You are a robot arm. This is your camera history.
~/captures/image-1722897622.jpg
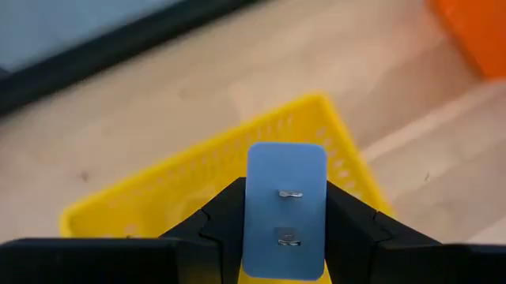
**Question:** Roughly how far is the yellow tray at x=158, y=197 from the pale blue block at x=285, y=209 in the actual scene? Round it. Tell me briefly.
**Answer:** Approximately 4 in.

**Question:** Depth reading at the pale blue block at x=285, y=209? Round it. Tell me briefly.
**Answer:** I'd say 3 in.

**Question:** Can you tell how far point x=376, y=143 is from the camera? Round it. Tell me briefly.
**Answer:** It's about 8 in away.

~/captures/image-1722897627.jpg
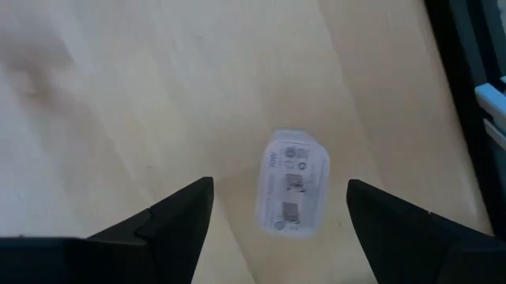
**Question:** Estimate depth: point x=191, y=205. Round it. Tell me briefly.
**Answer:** Close to 3 in.

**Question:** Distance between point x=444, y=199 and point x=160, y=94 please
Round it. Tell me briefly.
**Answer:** Straight line: 7 in.

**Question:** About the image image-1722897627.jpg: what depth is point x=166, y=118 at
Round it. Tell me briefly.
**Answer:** Somewhere near 6 in.

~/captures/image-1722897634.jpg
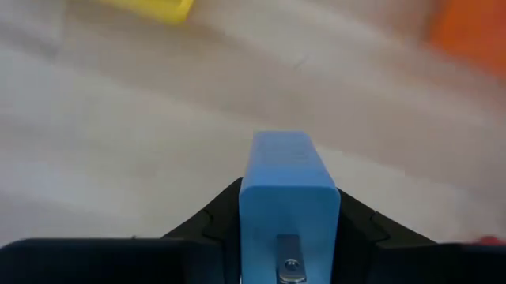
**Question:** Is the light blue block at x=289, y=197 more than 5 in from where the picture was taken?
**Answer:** no

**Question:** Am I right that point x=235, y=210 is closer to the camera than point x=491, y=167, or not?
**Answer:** yes

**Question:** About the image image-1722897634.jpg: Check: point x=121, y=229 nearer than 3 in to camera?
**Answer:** no

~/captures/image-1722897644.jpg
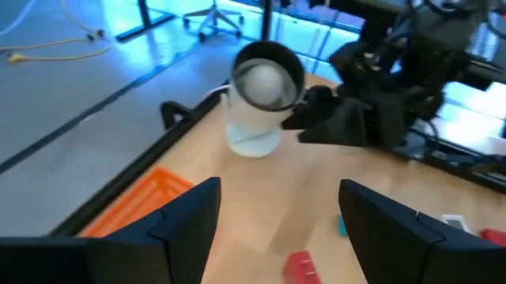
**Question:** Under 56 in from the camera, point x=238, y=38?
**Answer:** no

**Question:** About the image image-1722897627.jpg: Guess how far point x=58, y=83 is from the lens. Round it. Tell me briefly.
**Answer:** The depth is 6 in.

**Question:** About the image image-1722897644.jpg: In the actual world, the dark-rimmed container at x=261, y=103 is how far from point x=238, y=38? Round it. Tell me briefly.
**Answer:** About 103 in.

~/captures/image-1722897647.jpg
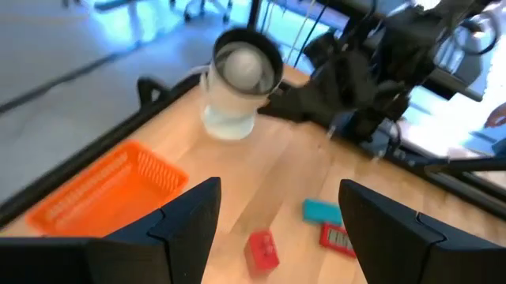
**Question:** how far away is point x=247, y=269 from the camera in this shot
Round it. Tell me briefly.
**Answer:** The depth is 14 in.

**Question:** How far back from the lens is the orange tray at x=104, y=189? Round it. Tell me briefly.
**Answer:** Looks like 14 in.

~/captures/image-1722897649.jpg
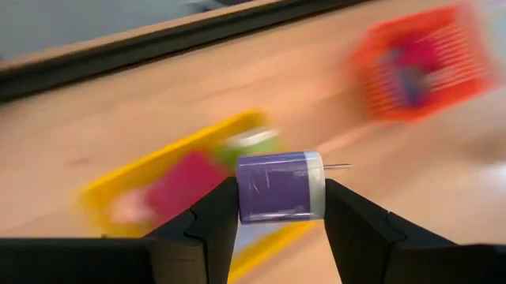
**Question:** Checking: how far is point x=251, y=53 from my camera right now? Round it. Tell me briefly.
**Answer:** 11 in.

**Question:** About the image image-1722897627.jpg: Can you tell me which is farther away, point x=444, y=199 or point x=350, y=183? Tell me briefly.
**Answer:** Point x=444, y=199 is farther.

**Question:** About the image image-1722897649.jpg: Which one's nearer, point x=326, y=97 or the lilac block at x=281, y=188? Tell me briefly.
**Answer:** The lilac block at x=281, y=188, by the look of it.

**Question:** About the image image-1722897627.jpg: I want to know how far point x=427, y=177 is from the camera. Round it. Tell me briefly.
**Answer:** Maybe 6 in.

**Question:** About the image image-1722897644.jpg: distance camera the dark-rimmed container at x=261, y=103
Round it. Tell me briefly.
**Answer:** That's 15 in.

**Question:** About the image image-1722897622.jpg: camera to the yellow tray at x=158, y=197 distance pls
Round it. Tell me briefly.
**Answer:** Maybe 7 in.

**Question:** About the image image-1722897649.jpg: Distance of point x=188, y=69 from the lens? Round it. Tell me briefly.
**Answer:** Around 10 in.

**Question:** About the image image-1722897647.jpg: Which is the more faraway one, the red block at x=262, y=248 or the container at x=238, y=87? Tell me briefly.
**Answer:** The container is more distant.

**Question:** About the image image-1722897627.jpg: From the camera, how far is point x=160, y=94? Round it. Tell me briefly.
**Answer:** Its depth is about 6 in.

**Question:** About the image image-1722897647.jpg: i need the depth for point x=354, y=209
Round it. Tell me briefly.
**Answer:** Estimated at 4 in.

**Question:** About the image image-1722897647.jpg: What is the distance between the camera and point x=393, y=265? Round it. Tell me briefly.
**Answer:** The camera is 3 in from point x=393, y=265.

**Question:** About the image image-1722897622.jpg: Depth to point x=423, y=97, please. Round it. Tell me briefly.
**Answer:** 8 in from the camera.

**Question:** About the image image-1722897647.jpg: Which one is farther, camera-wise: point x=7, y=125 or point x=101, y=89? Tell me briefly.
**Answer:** Point x=101, y=89 sits farther back.

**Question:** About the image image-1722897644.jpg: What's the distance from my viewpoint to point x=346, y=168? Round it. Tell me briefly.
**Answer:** 19 in or so.

